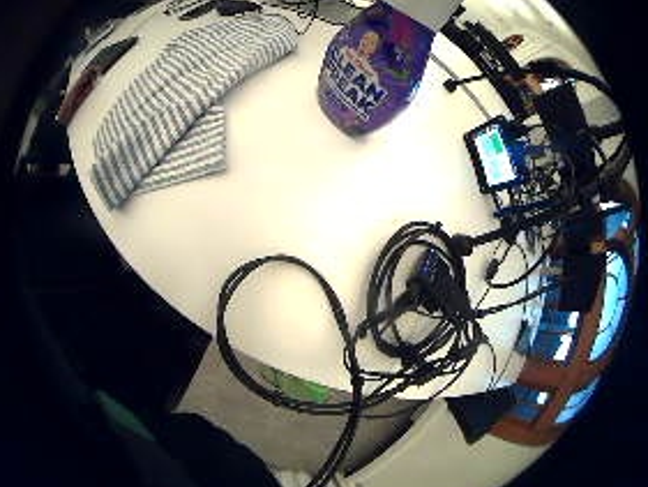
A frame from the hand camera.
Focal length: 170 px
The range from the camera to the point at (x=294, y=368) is 163mm.
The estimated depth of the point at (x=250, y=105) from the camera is 162mm.
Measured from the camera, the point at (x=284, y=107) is 172mm away.
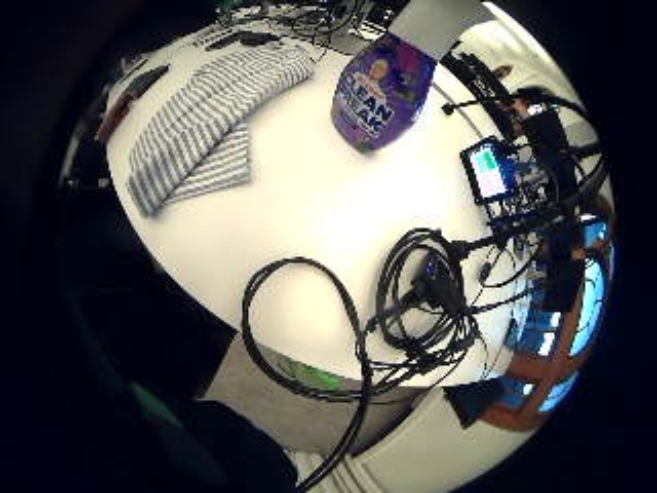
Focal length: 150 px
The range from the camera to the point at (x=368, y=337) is 177mm.
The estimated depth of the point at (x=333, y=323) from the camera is 163mm.
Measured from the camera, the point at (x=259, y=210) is 159mm away.
